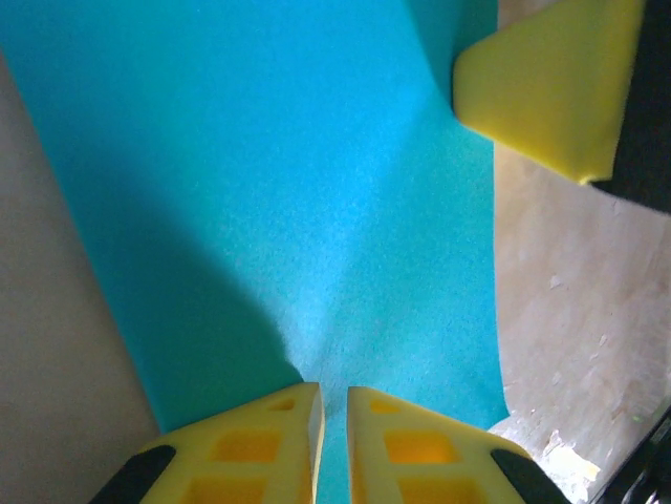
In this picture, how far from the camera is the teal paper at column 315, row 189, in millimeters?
79 mm
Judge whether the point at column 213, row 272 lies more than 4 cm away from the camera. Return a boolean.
true
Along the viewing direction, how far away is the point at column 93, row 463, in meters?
0.066 m
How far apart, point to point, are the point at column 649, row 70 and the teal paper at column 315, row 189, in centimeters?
5.7 cm
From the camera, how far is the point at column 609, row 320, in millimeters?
206 mm
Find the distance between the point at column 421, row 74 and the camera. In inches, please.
3.4 in
